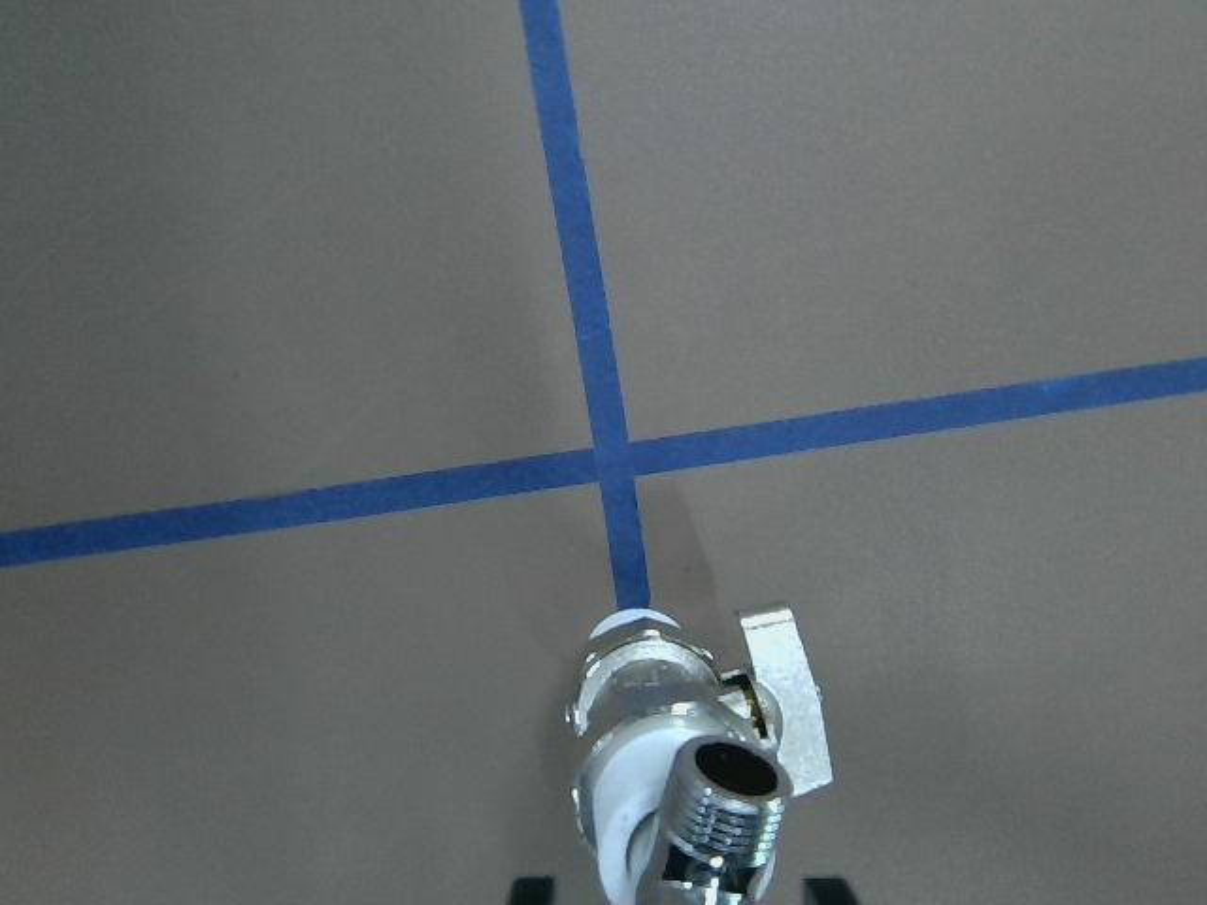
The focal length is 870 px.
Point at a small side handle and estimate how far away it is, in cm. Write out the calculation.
Pixel: (793, 689)
Edge pixels: (764, 613), (818, 786)
Size in pixels = sqrt((818 - 764)**2 + (786 - 613)**2) = 181 px
Actual size ~ 4.7 cm
Distance from the camera = focal length * actual size / size in pixels = 870 * 4.7 / 181 = 22.6 cm
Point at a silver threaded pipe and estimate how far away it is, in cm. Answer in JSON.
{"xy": [727, 802], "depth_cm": 16.2}
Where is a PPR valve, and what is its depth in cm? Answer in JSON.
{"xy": [623, 755], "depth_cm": 18.1}
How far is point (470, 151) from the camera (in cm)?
23.9
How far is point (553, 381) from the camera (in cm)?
24.8
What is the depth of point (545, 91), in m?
0.238
